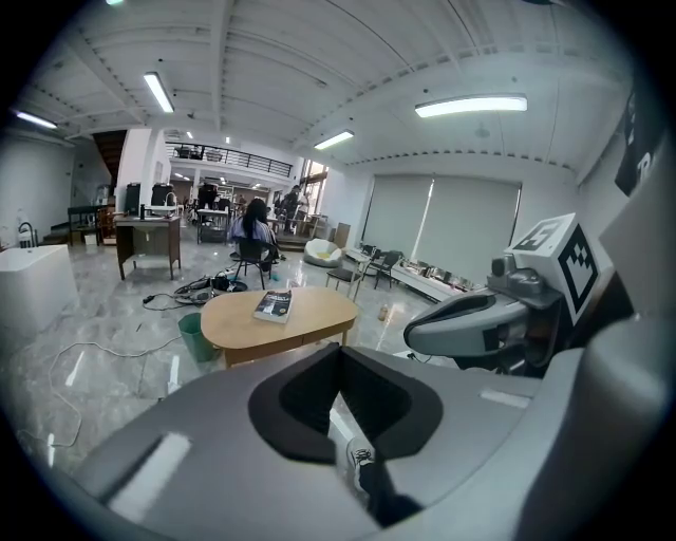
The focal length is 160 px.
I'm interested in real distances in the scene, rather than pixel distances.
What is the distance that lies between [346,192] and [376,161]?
139.0 centimetres

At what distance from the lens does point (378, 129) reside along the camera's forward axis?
2362 millimetres

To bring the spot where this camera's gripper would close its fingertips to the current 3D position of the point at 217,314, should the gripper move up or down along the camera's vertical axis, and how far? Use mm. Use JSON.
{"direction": "down", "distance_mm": 197}

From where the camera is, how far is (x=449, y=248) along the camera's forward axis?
2864 millimetres

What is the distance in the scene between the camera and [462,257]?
2.678 m

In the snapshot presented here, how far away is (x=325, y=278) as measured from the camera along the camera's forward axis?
9.520ft

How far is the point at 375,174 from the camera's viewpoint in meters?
4.151

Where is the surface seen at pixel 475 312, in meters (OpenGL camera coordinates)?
(0.118, -0.038, -0.108)

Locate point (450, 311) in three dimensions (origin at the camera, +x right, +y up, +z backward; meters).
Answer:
(0.117, -0.044, -0.141)

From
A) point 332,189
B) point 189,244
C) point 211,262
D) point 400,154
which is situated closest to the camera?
point 211,262

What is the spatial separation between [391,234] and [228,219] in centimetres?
412.6

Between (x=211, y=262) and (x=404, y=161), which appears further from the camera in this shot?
(x=404, y=161)

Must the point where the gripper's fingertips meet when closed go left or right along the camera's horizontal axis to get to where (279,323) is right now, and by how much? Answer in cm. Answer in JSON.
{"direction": "left", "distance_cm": 31.8}

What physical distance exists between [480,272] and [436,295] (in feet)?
3.124

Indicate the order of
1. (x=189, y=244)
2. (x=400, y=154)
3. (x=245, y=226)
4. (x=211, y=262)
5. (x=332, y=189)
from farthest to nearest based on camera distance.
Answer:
1. (x=332, y=189)
2. (x=400, y=154)
3. (x=189, y=244)
4. (x=211, y=262)
5. (x=245, y=226)

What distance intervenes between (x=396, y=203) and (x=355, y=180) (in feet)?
5.428

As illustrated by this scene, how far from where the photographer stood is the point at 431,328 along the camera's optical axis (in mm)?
117

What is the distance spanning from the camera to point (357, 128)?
8.110ft

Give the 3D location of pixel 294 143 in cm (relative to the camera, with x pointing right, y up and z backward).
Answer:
(-111.8, 327.2, -348.5)

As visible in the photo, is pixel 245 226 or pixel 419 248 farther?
pixel 419 248

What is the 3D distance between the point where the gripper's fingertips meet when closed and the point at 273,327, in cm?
78.7

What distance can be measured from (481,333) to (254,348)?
0.780m

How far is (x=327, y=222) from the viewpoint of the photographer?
566.3 centimetres

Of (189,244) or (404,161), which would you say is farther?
(404,161)

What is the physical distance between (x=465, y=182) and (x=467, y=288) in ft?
7.003

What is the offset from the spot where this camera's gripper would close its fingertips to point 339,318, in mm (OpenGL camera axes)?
(9, -270, -885)

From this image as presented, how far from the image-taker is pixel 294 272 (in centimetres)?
278.8
